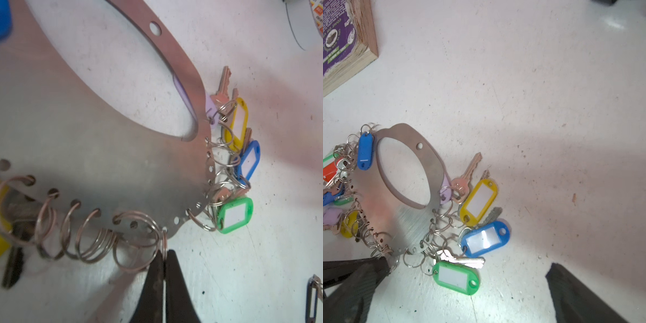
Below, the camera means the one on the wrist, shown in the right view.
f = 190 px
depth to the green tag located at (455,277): 18.4 cm
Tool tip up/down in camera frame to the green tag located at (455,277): down
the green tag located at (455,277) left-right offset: left: 0.2 cm
